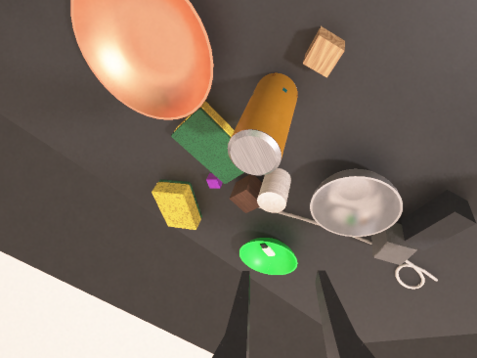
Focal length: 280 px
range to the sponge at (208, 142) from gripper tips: 12.3 inches
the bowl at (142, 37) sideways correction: left: 6.0 inches
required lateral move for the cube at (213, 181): left
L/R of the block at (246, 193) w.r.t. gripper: left
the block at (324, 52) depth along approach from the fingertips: 9.3 inches
